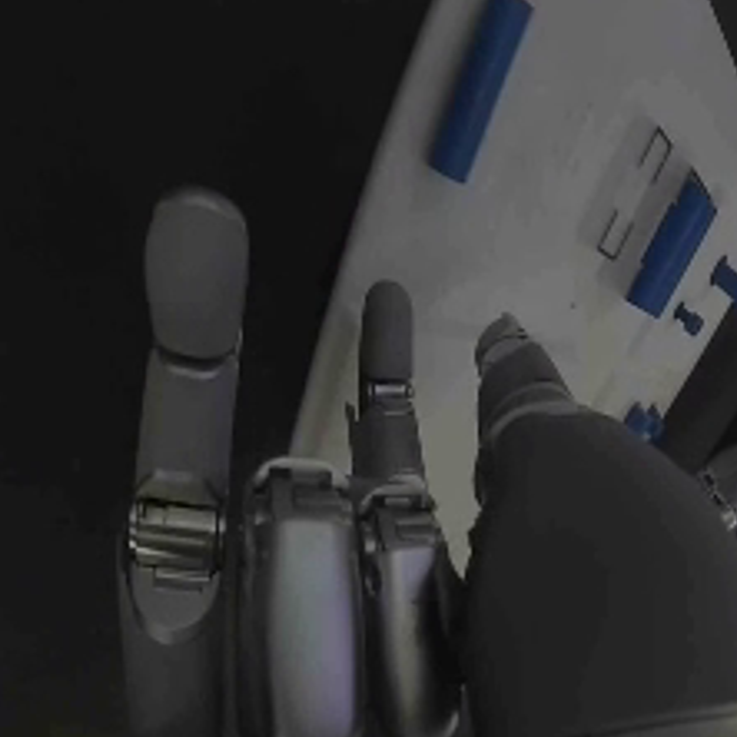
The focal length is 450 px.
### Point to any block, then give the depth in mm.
(678, 237), 189 mm

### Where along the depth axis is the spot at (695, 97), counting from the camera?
181 mm

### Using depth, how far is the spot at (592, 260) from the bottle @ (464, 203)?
I can't answer that: there isn't a bottle in the photo.

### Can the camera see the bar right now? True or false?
true

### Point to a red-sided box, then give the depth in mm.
I can't find the red-sided box in this picture.

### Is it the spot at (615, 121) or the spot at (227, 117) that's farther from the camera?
the spot at (615, 121)

